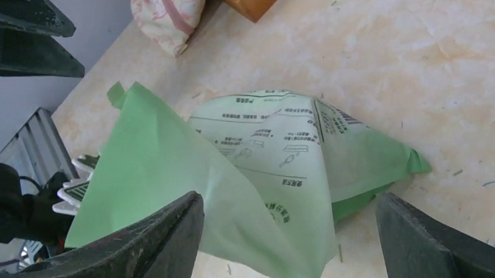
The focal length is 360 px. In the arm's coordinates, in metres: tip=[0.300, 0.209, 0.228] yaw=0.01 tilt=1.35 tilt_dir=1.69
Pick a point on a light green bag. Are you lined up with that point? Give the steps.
Light green bag: at (282, 173)
Where the gripper would land if it went straight down: (390, 266)
Offset right in the image ≈ -0.045 m
Offset up in the image ≈ 0.048 m
Image right, in the arm's axes = (cos(yaw), sin(yaw)) = (cos(0.01), sin(0.01)) = (1.000, 0.010)
Image up, in the arm's axes = (-sin(yaw), cos(yaw)) = (-0.010, 1.000)
Move = offset right × image right + offset up × image up = -0.045 × (1.000, 0.010) + 0.048 × (-0.010, 1.000) = (-0.045, 0.048) m
Goal = tip + move = (0.300, 0.209) + (-0.045, 0.048) = (0.255, 0.257) m
Distance to move = √((-0.045)² + 0.048²) = 0.066 m
Lined up (within 0.02 m)? 0.066 ≥ 0.02, so no
